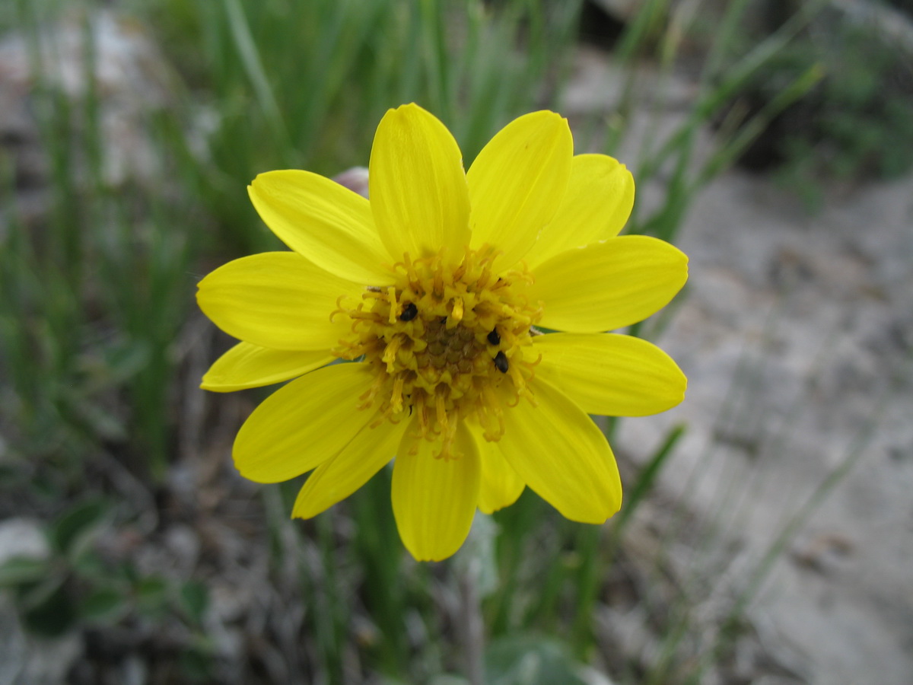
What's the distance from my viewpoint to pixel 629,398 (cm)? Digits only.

9.0

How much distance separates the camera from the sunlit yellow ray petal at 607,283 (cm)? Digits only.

8.9

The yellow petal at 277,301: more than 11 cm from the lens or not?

no

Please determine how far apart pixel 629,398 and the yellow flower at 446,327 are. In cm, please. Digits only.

2.1

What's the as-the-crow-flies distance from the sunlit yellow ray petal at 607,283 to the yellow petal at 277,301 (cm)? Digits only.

3.5

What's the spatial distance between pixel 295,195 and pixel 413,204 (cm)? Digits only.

1.2

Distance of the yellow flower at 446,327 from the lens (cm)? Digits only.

9.3

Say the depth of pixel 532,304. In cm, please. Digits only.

9.3

